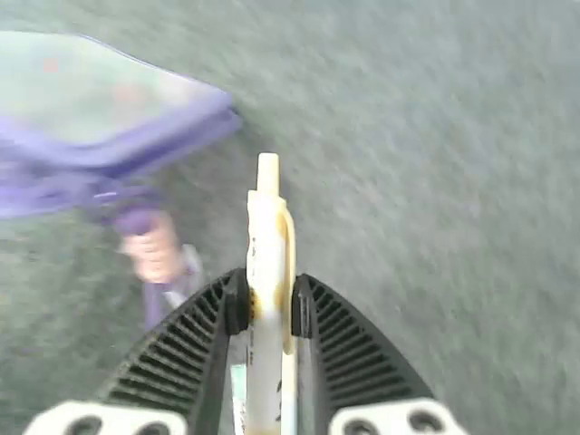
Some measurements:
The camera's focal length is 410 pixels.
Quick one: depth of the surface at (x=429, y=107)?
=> 31.4 centimetres
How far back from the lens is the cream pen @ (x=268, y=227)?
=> 13.3 centimetres
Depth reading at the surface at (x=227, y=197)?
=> 28.3 centimetres
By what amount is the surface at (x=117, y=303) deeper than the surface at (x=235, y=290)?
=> 13.8 centimetres
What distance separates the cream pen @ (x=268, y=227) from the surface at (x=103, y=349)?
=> 17.5 centimetres
